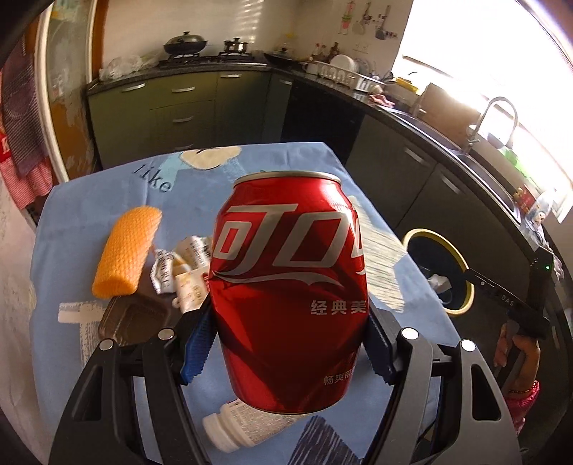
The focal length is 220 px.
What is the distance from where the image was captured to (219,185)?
1.143 feet

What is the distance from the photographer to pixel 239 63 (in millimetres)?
1105

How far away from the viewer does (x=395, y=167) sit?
80.4 cm

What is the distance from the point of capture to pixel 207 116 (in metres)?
1.29

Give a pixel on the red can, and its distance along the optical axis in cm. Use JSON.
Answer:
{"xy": [290, 293], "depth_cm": 8.1}

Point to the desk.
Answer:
(315, 168)

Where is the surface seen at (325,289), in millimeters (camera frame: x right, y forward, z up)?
(16, 82, -21)

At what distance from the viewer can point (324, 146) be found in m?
0.48

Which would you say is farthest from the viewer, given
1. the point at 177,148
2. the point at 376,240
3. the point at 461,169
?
the point at 177,148

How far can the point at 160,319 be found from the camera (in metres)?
0.19

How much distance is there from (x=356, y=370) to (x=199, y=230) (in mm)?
261

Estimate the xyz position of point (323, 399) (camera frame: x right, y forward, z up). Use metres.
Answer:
(0.017, 0.076, -0.071)

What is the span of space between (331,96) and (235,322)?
1.17 metres

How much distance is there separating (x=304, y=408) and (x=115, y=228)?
0.27m

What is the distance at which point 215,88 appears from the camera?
1.17 metres

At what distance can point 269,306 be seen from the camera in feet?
0.27

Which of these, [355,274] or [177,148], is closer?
[355,274]

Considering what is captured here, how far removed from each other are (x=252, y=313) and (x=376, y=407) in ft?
0.69

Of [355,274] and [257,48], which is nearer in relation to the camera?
[355,274]
